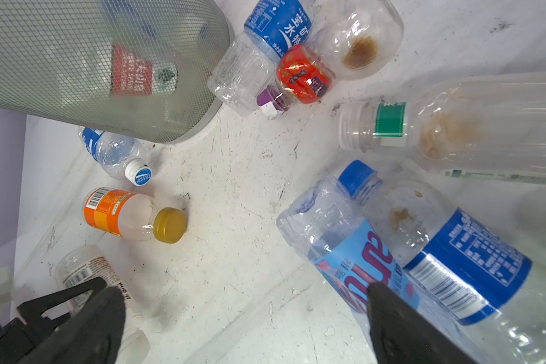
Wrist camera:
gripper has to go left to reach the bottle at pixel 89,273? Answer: Yes.
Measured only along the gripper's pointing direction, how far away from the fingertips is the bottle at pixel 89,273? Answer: 16.4 centimeters.
